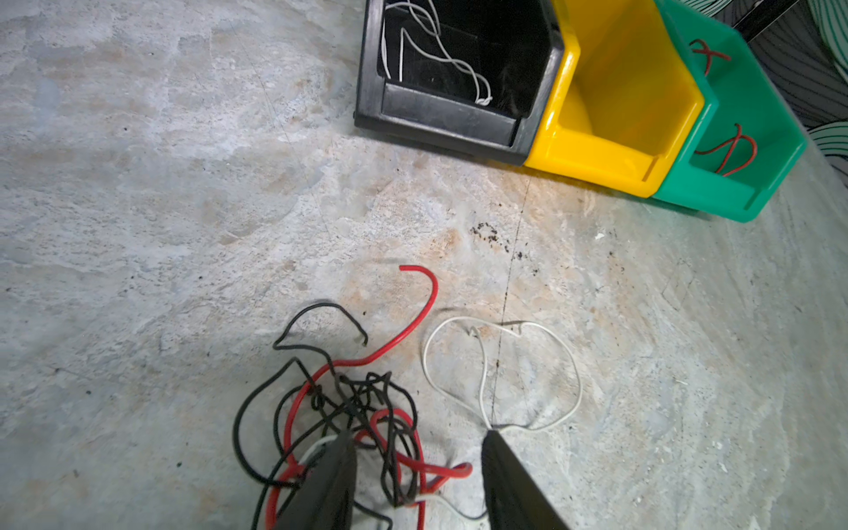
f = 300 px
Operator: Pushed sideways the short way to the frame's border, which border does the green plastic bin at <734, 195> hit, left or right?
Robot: right
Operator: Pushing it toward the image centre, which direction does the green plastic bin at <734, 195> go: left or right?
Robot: left
